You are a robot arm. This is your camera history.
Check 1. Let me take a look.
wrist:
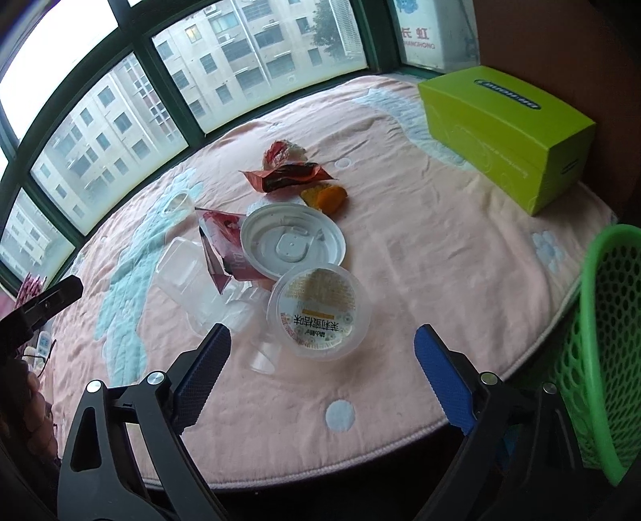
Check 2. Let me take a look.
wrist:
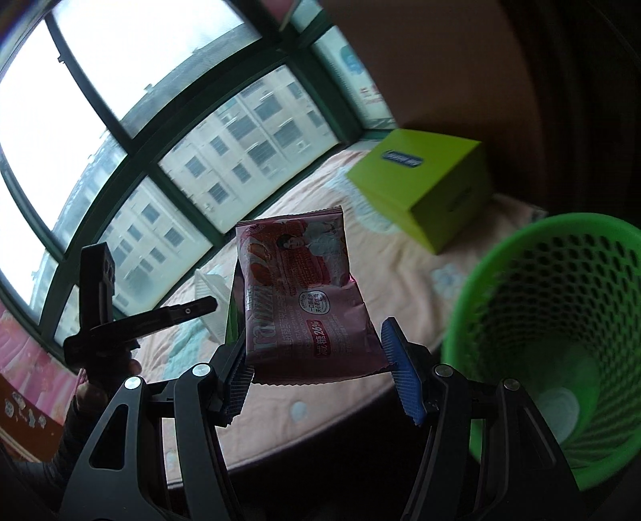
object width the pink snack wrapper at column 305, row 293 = 50 mm
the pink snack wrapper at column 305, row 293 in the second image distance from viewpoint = 104 mm
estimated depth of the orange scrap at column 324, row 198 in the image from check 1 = 260 mm
